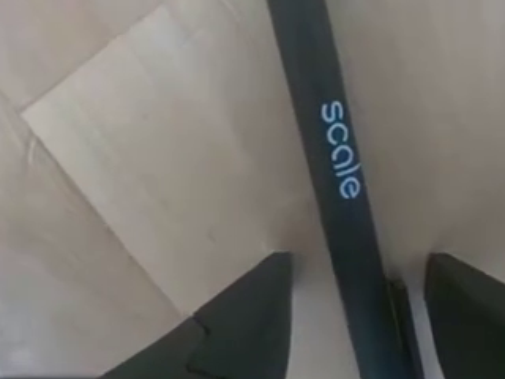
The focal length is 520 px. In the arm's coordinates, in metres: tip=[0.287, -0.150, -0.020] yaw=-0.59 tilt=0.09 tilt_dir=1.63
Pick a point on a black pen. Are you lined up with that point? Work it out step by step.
Black pen: at (338, 172)
Going straight down, the gripper lands at: (357, 291)
Gap right in the picture ≈ -0.005 m
Gap up in the picture ≈ 0.029 m
Picture right, in the arm's axes = (cos(yaw), sin(yaw)) = (cos(-0.59), sin(-0.59)) = (0.831, -0.556)
Picture up, in the arm's axes = (-sin(yaw), cos(yaw)) = (0.556, 0.831)
Move = gap right × picture right + gap up × picture up = -0.005 × (0.831, -0.556) + 0.029 × (0.556, 0.831) = (0.012, 0.027) m
New position = tip + move = (0.287, -0.150) + (0.012, 0.027) = (0.299, -0.123) m
Length of the move = √(0.012² + 0.027²) = 0.030 m
Lined up (within 0.02 m)? 0.030 ≥ 0.02, so no
